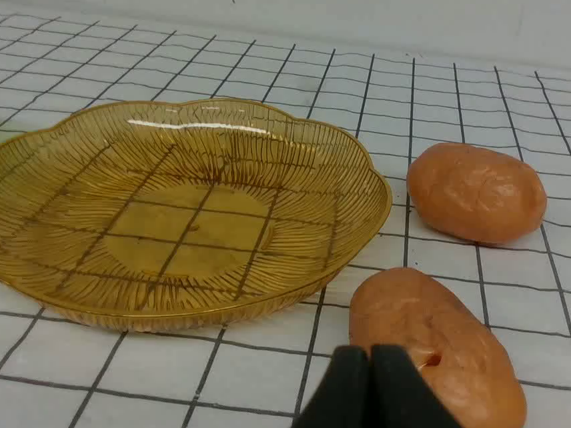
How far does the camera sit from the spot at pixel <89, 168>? 442 mm.
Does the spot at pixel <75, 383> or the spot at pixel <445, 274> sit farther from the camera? The spot at pixel <445, 274>.
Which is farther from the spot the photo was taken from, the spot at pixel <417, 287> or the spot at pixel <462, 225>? The spot at pixel <462, 225>.
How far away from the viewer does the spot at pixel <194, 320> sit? 295 mm.
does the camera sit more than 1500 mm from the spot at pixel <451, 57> No.
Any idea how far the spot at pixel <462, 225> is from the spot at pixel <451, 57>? 404 mm.
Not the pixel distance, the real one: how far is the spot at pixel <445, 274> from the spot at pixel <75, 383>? 218 mm.
